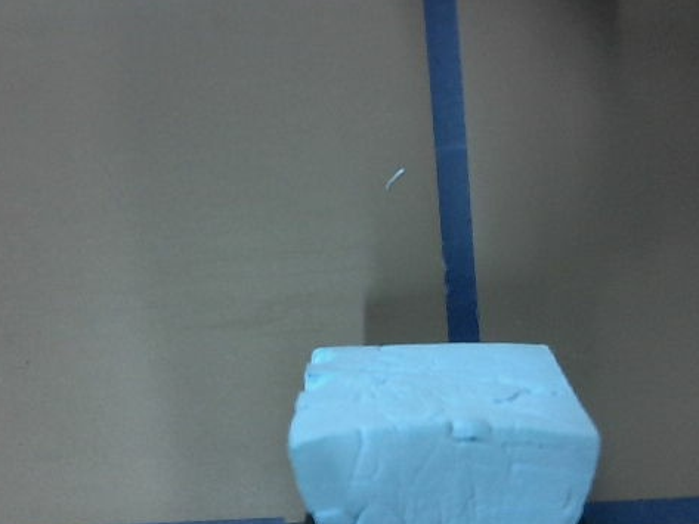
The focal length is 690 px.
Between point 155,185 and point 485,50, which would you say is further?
point 155,185

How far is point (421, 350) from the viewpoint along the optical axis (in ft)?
0.542

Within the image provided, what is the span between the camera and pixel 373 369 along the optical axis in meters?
0.156

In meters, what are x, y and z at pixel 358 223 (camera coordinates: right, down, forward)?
(0.003, -0.012, 0.222)

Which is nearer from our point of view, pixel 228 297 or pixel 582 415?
pixel 582 415

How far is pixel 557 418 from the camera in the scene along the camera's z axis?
0.133m

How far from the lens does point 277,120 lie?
0.722ft

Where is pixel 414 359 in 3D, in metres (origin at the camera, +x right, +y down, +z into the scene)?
(0.015, 0.023, 0.161)

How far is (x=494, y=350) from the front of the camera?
165mm

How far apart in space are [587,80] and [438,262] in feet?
0.234

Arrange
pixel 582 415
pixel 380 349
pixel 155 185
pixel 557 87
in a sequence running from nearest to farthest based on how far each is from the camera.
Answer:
1. pixel 582 415
2. pixel 380 349
3. pixel 557 87
4. pixel 155 185

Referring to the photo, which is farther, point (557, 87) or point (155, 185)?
point (155, 185)

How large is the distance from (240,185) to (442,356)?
0.097 m

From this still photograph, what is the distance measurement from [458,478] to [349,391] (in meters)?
0.030

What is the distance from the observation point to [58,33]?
0.225 meters

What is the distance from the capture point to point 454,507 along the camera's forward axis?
0.432ft

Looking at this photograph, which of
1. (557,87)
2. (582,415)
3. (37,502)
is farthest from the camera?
(37,502)

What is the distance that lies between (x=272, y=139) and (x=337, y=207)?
0.029 metres

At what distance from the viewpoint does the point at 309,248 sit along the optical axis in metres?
0.226

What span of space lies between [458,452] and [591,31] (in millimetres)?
137

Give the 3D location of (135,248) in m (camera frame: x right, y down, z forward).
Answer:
(-0.071, -0.004, 0.234)

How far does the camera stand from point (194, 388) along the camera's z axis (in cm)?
24.0

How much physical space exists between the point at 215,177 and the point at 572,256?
0.117 m
